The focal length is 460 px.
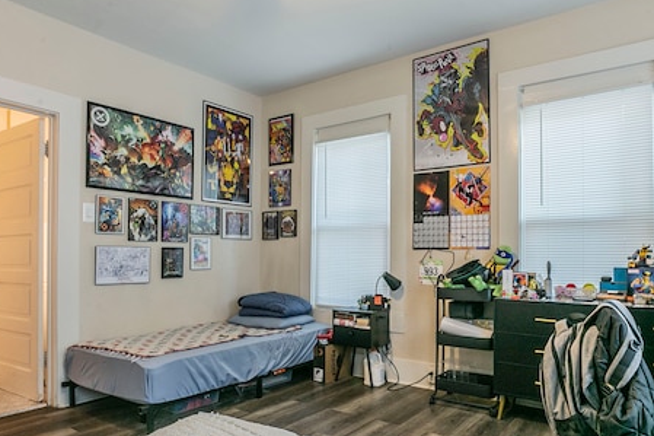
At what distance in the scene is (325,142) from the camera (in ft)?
15.8

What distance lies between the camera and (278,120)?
5.17 m

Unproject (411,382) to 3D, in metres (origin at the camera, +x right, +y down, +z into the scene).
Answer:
(0.76, 1.48, 4.01)

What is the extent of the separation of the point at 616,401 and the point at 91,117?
12.8 ft

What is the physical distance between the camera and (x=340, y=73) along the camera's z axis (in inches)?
186

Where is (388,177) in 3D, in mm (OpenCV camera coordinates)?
(573, -373, 4353)

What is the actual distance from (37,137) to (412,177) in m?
3.08

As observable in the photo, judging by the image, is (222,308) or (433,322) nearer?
(433,322)

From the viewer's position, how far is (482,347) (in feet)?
10.9

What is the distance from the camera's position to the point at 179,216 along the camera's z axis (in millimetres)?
4329

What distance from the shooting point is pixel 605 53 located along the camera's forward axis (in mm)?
3348

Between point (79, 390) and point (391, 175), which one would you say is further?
point (391, 175)

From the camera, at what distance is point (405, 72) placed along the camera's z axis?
4296mm

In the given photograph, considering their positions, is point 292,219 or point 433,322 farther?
point 292,219

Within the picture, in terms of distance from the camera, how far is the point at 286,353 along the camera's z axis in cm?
388

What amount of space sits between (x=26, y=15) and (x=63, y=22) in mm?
250

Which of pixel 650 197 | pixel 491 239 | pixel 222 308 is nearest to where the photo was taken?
pixel 650 197

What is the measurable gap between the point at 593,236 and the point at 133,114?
150 inches

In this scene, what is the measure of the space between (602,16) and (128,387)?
4164mm

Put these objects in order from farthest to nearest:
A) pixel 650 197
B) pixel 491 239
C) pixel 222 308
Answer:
pixel 222 308 > pixel 491 239 > pixel 650 197

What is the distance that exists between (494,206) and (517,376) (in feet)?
4.42

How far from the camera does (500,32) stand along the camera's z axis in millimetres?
3830

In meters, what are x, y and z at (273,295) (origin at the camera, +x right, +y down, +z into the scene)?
(-0.54, 0.77, 4.51)
